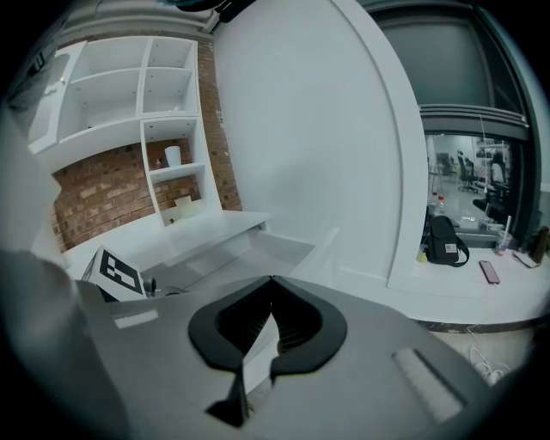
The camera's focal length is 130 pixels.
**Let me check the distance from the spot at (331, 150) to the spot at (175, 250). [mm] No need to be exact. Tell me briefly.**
It's about 638mm.

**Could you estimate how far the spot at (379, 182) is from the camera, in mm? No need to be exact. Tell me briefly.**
Its depth is about 417mm.

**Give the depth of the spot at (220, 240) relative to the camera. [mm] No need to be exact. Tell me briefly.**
About 286mm.

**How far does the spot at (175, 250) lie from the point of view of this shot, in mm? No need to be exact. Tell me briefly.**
About 243mm from the camera.

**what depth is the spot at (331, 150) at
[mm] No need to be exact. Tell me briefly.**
The camera is 498mm from the spot at (331, 150).

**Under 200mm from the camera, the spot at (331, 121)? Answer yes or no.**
no

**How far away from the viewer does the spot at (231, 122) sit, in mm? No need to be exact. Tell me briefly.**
That's 834mm.

